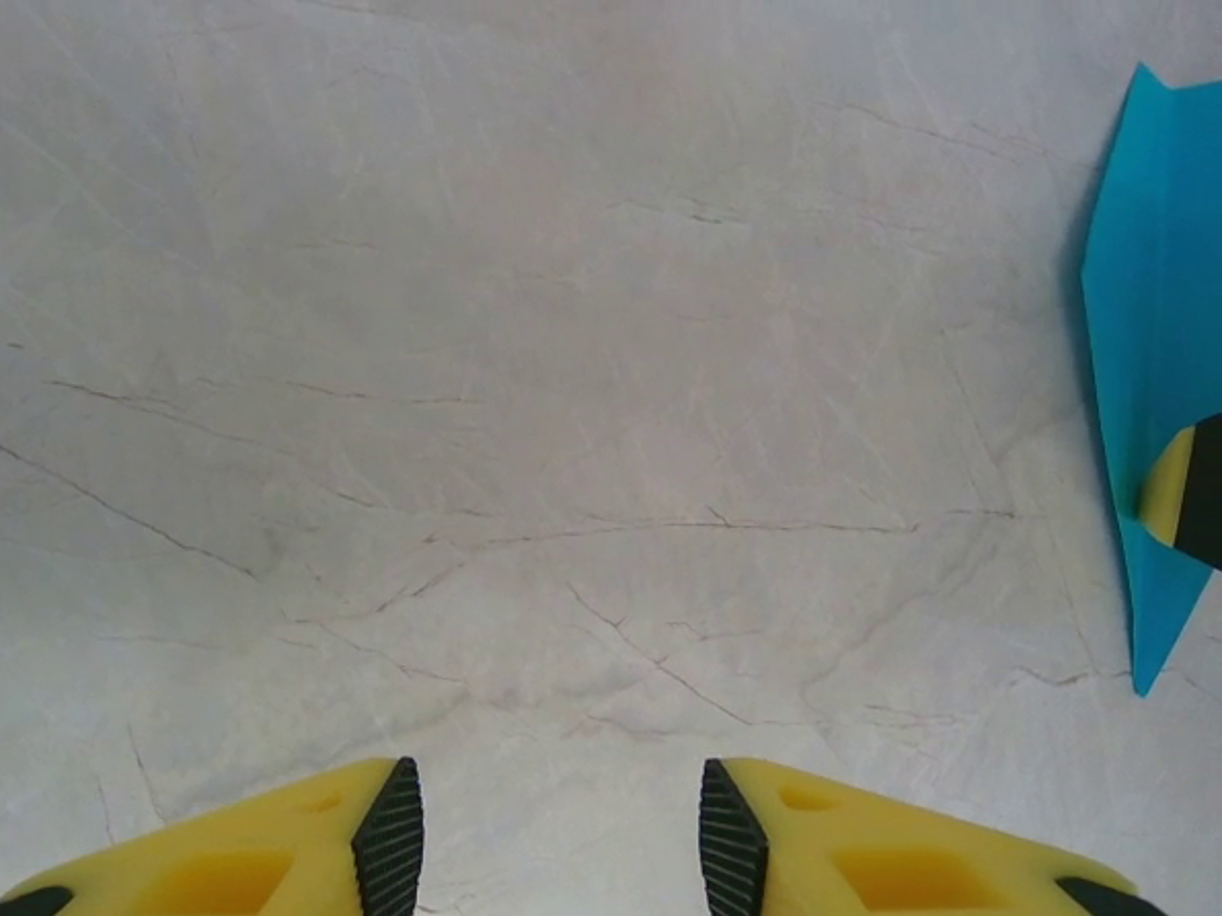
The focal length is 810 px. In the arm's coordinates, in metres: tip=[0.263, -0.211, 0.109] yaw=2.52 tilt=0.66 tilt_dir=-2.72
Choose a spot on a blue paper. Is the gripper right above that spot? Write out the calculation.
Blue paper: pixel (1151, 278)
Going straight down, the gripper lands at: (407, 697)
Gap right in the image ≈ 0.239 m
Gap up in the image ≈ 0.121 m
Image right, in the arm's axes = (cos(yaw), sin(yaw)) = (cos(2.52), sin(2.52)) = (-0.813, 0.582)
Image up, in the arm's axes = (-sin(yaw), cos(yaw)) = (-0.582, -0.813)
Move = gap right * image right + gap up * image up = 0.239 * (-0.813, 0.582) + 0.121 * (-0.582, -0.813) = (-0.265, 0.041) m
New position = tip + move = (0.263, -0.211) + (-0.265, 0.041) = (-0.002, -0.170) m
Distance to move = sqrt((-0.265)^2 + 0.041^2) = 0.268 m
Lined up (within 0.02 m)? 0.268 >= 0.02, so no
